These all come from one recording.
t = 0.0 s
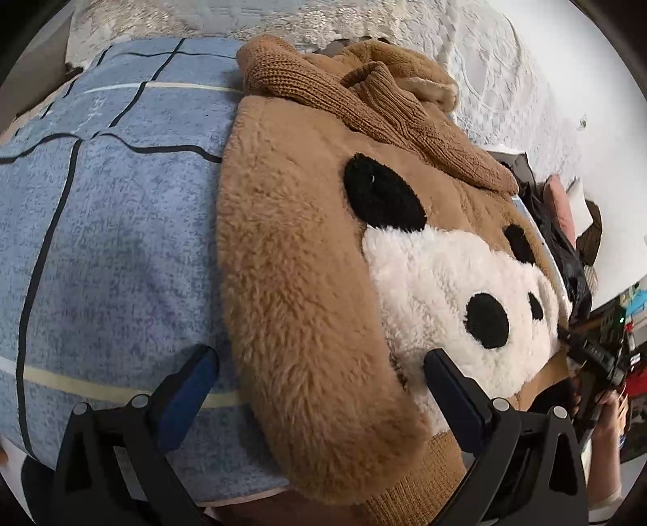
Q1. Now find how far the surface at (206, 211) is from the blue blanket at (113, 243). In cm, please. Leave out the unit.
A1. 5.7

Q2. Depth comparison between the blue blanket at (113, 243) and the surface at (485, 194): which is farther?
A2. surface at (485, 194)

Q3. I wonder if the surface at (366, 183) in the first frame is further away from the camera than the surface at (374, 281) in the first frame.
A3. Yes.

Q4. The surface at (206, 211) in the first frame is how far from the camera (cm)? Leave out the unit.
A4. 12.8

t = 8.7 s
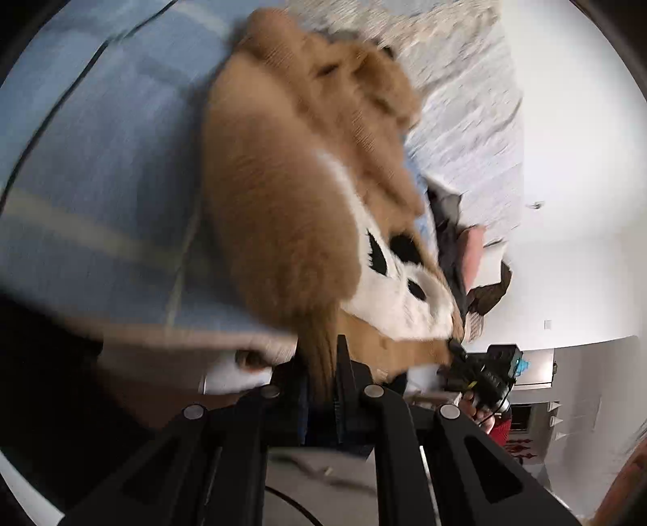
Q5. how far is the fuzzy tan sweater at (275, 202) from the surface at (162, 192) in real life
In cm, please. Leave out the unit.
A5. 10.0

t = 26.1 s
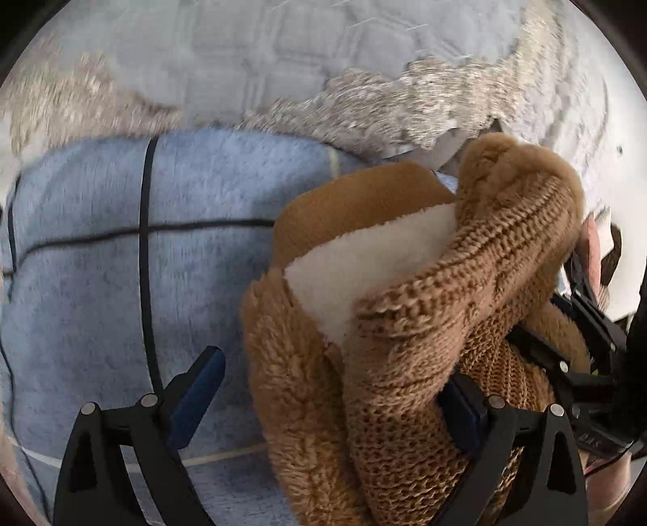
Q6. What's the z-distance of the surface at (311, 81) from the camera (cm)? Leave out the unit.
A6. 16.2

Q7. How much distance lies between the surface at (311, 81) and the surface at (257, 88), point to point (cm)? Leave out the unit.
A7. 4.6

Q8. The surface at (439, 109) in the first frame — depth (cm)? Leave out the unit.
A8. 37.5

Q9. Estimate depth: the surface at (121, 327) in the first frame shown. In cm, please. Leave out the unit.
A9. 8.5

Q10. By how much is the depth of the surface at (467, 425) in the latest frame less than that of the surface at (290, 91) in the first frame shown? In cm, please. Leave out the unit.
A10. 11.9

